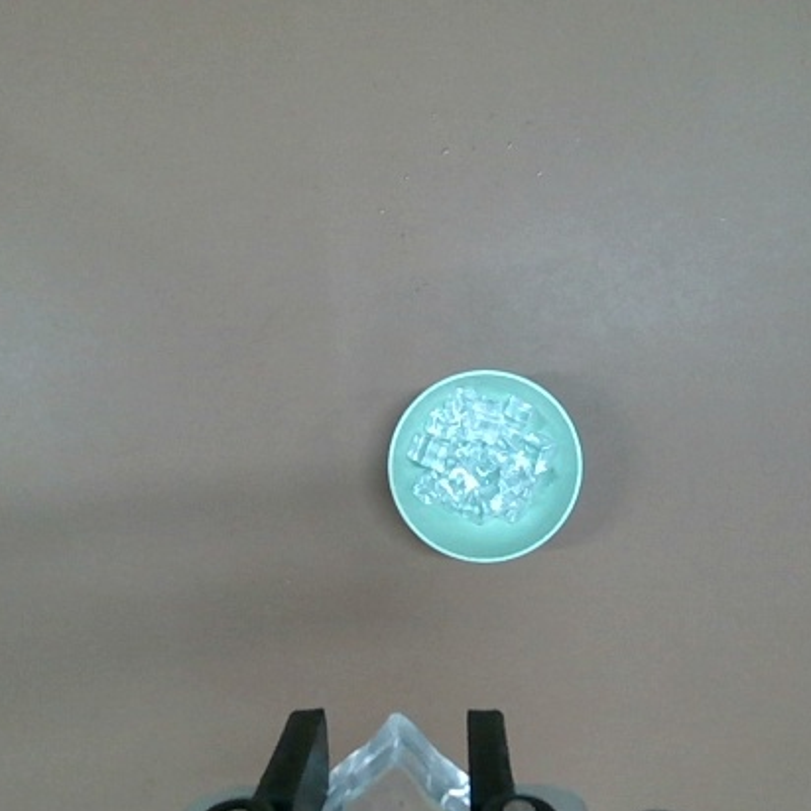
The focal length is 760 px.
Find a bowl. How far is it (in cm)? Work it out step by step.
Pixel: (495, 540)
Edges: (388, 466), (581, 466)
Size in the image = 581 − 388 = 193 px
Physical size ≈ 13.7 cm
Distance = focal length × physical size ÷ size in the image = 760 × 13.7 ÷ 193 = 53.9 cm
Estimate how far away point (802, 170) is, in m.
0.54
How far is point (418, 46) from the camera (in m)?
0.54
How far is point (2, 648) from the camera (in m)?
0.62
